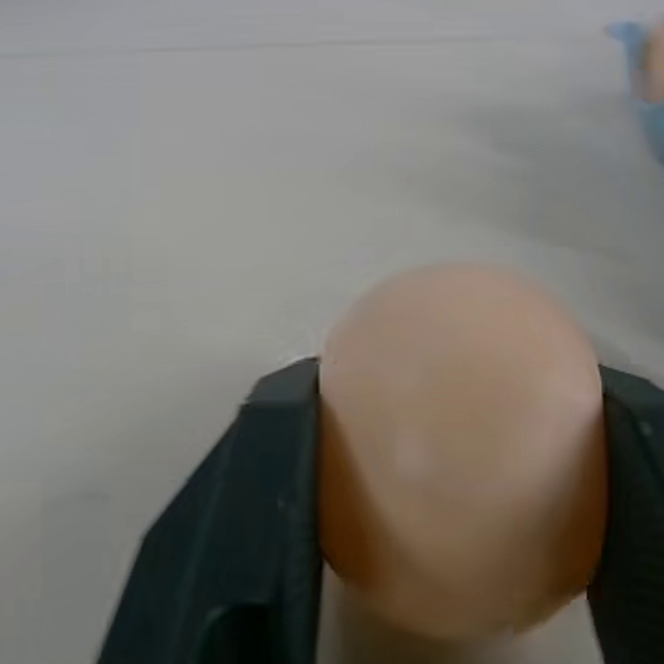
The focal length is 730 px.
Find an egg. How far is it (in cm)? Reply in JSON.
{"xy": [460, 447], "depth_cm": 7.6}
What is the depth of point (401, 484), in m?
0.077
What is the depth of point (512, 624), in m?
0.080
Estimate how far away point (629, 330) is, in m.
0.147
